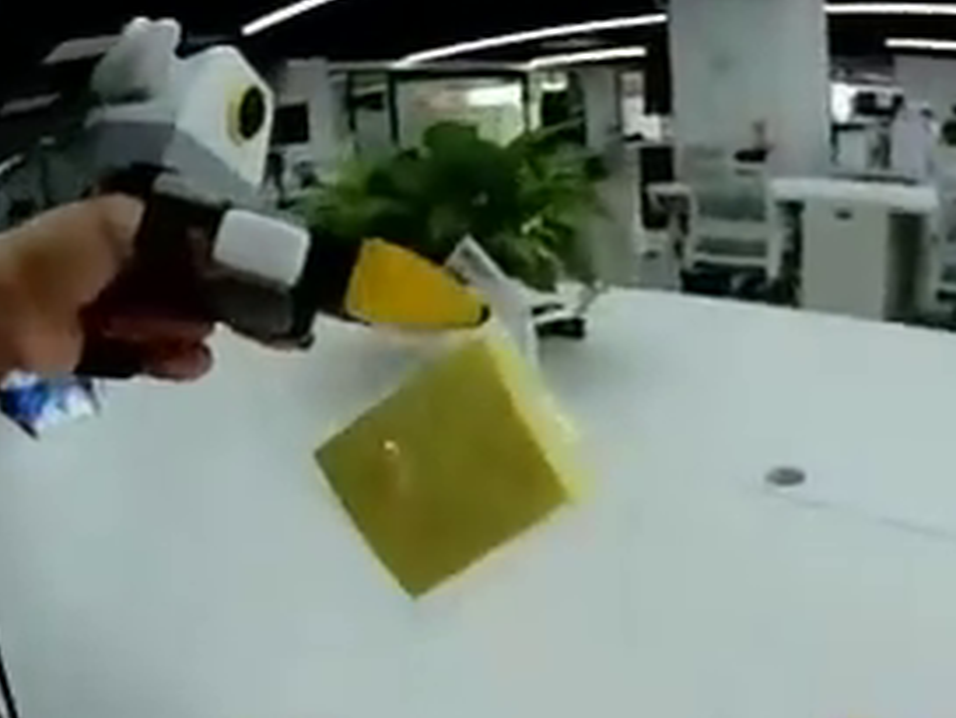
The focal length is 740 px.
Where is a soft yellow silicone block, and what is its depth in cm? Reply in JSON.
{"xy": [453, 467], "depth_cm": 26.4}
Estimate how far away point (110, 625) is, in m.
0.47
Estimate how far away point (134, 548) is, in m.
0.58
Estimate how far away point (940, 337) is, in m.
1.03
